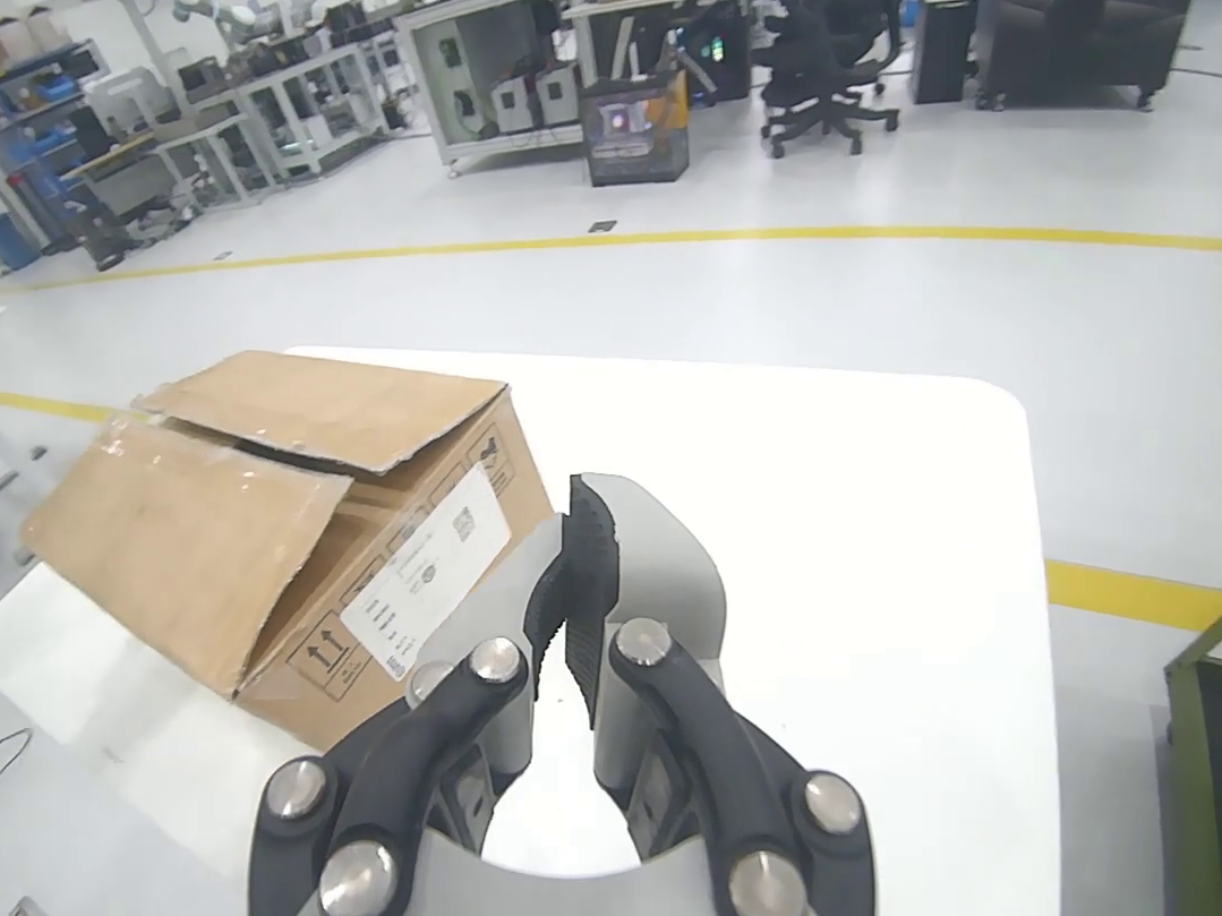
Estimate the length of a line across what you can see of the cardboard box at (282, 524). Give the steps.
Real span ≈ 22.7 cm
Endpoints: (170, 659), (410, 372)
Span in pixels = √((410 - 170)² + (659 - 372)²) = 374 px
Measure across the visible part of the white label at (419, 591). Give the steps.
Real span ≈ 12.2 cm
Endpoints: (368, 649), (499, 502)
Span in pixels = √((499 - 368)² + (649 - 502)²) = 197 px
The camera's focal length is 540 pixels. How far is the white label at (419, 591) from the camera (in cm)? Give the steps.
Distance from the camera = focal length · real span / span in pixels = 540 · 12.2 / 197 = 33.4 cm
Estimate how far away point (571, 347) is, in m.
1.835
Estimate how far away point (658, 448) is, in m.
0.514
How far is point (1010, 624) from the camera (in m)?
0.336
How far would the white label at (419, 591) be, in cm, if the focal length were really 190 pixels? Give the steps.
Distance from the camera = focal length · real span / span in pixels = 190 · 12.2 / 197 = 11.8 cm
